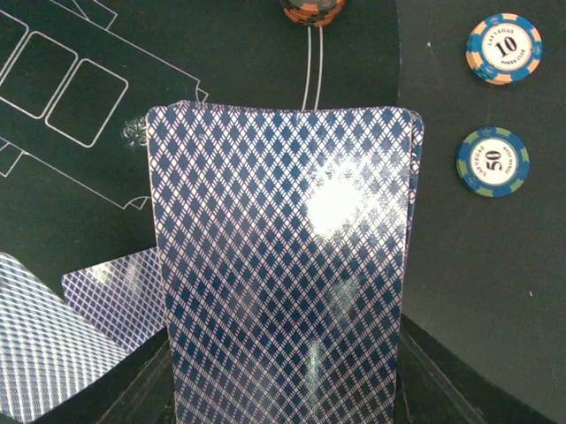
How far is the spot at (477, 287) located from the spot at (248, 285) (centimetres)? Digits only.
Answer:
16.6
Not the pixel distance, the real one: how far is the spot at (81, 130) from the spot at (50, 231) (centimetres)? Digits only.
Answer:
6.1
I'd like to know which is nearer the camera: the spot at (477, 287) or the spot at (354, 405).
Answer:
spot at (354, 405)
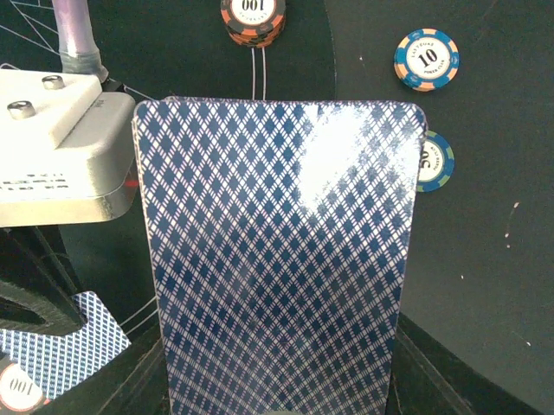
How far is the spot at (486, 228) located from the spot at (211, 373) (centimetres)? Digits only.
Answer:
20.1
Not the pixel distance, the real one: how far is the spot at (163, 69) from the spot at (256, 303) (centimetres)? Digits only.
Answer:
19.7
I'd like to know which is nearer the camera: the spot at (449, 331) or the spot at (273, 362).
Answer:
spot at (273, 362)
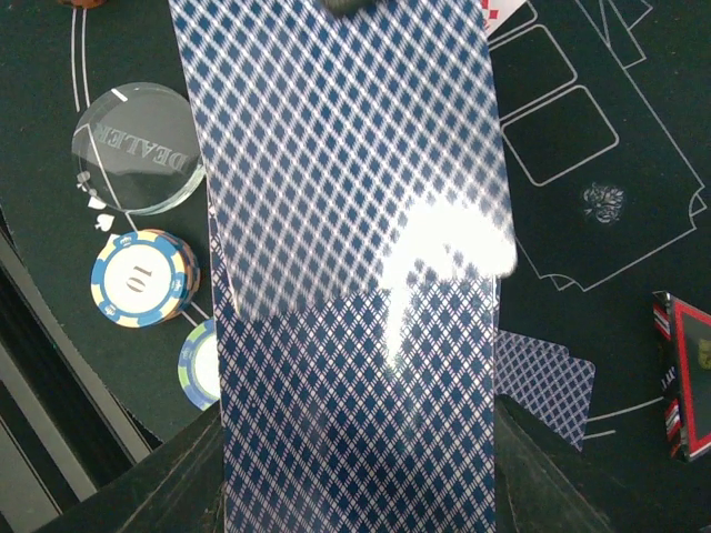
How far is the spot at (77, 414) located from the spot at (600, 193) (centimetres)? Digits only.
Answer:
26.0
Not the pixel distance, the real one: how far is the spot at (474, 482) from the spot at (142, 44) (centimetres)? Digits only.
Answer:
23.4
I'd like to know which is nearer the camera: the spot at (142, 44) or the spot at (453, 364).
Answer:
spot at (453, 364)
